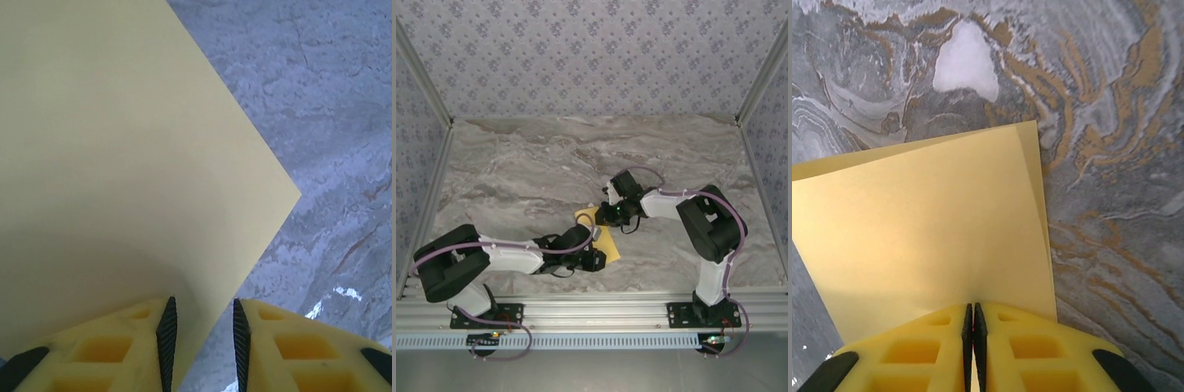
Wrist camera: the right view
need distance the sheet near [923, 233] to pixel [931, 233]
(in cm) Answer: About 0.3 cm
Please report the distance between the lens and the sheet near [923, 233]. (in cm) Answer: About 9.1 cm
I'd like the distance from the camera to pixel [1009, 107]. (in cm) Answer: About 7.5 cm
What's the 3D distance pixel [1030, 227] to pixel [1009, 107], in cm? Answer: About 2.9 cm
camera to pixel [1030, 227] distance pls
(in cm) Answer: About 7.8 cm
